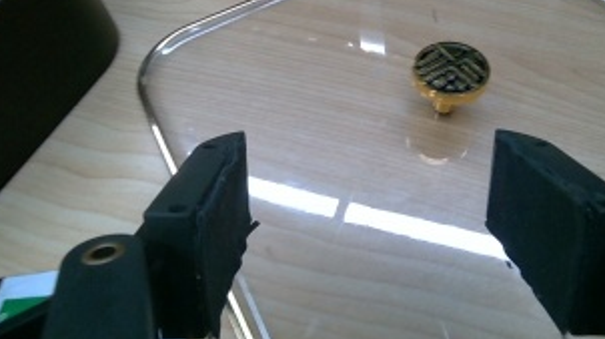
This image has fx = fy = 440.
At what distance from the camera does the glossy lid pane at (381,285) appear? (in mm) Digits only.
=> 164
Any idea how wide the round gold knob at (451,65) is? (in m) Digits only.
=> 0.032
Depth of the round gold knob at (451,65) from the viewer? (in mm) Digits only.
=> 187
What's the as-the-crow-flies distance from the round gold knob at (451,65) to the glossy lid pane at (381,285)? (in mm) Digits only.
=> 95
